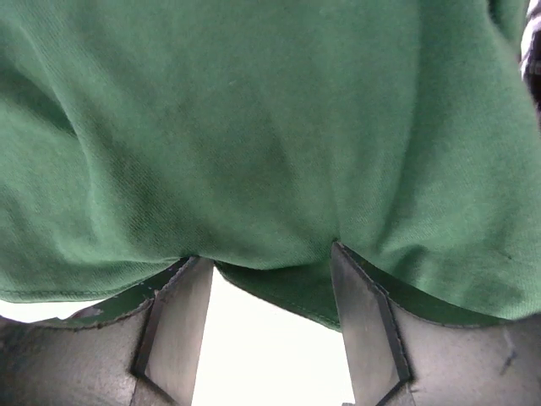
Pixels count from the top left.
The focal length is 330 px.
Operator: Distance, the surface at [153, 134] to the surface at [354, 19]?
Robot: ~8.2 centimeters
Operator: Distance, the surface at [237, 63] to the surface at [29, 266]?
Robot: ~11.6 centimeters
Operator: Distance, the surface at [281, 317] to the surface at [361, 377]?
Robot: ~8.3 centimeters
